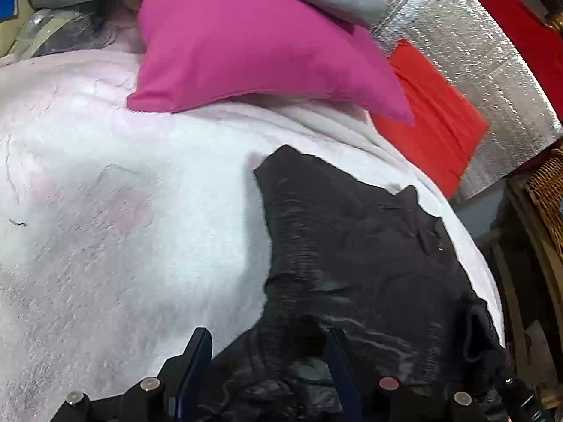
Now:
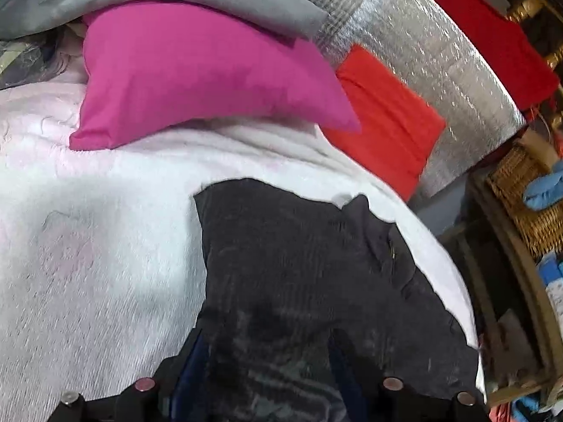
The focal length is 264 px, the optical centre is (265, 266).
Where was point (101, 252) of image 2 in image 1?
[162, 210]
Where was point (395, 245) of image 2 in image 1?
[442, 239]
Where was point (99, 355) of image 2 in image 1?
[153, 318]
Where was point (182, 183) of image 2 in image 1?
[243, 152]
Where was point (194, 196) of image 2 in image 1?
[255, 166]
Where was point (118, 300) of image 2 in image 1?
[179, 260]
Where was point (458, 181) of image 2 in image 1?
[497, 186]
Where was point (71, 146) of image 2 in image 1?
[129, 107]
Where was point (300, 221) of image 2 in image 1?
[361, 201]
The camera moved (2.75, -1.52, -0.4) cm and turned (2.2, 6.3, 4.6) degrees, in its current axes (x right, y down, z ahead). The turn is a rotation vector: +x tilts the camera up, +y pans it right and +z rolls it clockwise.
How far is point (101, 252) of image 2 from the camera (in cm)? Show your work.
In image 1: (162, 210)
Lens distortion: too large to triangulate
Depth by eye ≈ 16.3 cm
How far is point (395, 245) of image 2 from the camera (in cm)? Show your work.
In image 1: (442, 239)
Lens distortion: too large to triangulate
Depth by eye ≈ 36.3 cm
